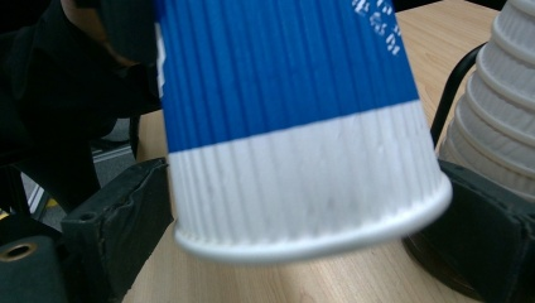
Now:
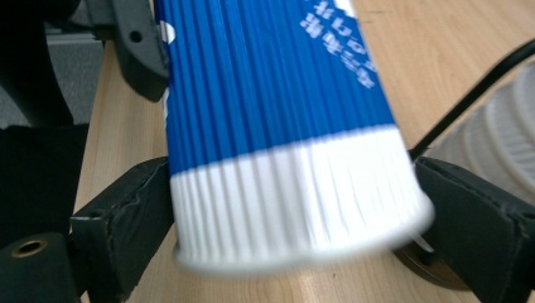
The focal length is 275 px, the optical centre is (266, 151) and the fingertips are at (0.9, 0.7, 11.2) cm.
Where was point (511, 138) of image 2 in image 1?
[488, 135]
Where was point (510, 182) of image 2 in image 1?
[507, 174]
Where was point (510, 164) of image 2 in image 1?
[497, 157]
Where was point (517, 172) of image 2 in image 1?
[508, 163]
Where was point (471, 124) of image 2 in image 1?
[450, 131]
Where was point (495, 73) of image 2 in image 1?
[451, 87]
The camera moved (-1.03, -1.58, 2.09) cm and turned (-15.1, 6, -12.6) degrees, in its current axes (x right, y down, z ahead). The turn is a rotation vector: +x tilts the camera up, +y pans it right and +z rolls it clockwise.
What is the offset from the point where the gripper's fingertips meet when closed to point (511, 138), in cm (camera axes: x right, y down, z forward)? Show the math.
Same point in image 1: (488, 135)
Lens distortion: small
Without the rotation = (488, 135) rotated by (15.1, -6, 12.6) degrees = (455, 109)
Disparity in x = 455 − 511 = -56 px
Pixels from centre = 455 − 266 = 189 px
Depth = (focal length × move right − pixels from centre × move ahead) ÷ disparity = (275 × (-1.03) − 189 × 2.09) ÷ (-56) = (-283.25 − 395.01) ÷ (-56) = -678.26 ÷ (-56) = 12.1 cm
Right of the camera = (x − centre x) × depth ÷ focal length = (511 − 266) × 12.1 ÷ 275 = 10.8 cm
Down from the camera = (y − centre y) × depth ÷ focal length = (138 − 151) × 12.1 ÷ 275 = -0.6 cm
Offset = (right, down, depth) − fingertips = (10.8, -0.6, 12.1) − (0.9, 0.7, 11.2) = (9.9, -1.3, 0.9) cm
Would closing now pinch that exact spot? no
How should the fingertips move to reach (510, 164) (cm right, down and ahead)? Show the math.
Same point in image 1: (497, 157)
Lens distortion: small
Without the rotation = (497, 157) rotated by (15.1, -6, 12.6) degrees = (454, 131)
Disparity in x = 454 − 510 = -56 px
Pixels from centre = 454 − 266 = 188 px
Depth = (focal length × move right − pixels from centre × move ahead) ÷ disparity = (275 × (-1.03) − 188 × 2.09) ÷ (-56) = (-283.25 − 392.92) ÷ (-56) = -676.17 ÷ (-56) = 12.1 cm
Right of the camera = (x − centre x) × depth ÷ focal length = (510 − 266) × 12.1 ÷ 275 = 10.7 cm
Down from the camera = (y − centre y) × depth ÷ focal length = (164 − 151) × 12.1 ÷ 275 = 0.6 cm
Offset = (right, down, depth) − fingertips = (10.7, 0.6, 12.1) − (0.9, 0.7, 11.2) = (9.8, -0.1, 0.9) cm
Would closing now pinch that exact spot? no
